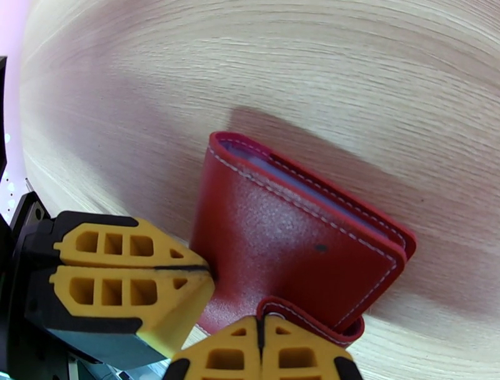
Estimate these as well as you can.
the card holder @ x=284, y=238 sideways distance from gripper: Right: 0.5 centimeters.
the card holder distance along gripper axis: 0.7 centimeters.
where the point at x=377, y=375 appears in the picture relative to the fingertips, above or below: Below.
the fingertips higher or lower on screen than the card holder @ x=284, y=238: Lower.
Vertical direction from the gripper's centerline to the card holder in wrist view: Up.
